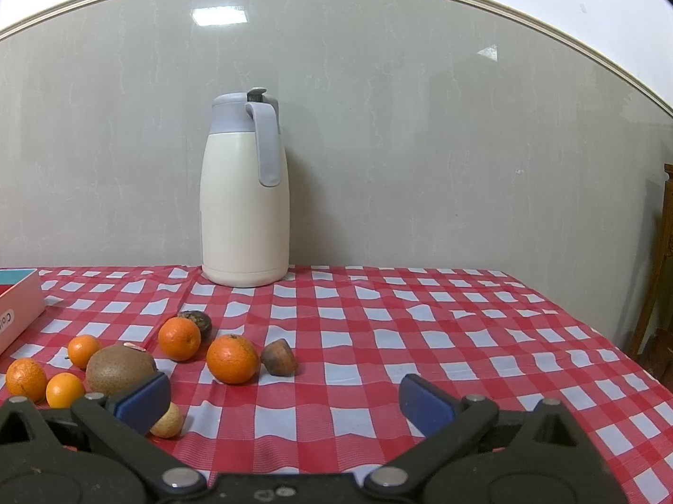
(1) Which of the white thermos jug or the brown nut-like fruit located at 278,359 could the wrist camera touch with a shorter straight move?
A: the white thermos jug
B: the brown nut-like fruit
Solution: B
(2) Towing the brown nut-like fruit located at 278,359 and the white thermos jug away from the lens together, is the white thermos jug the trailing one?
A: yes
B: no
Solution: B
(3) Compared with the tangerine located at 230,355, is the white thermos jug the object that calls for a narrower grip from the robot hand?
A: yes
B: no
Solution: B
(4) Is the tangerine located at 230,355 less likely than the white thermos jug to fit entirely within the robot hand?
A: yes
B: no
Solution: B
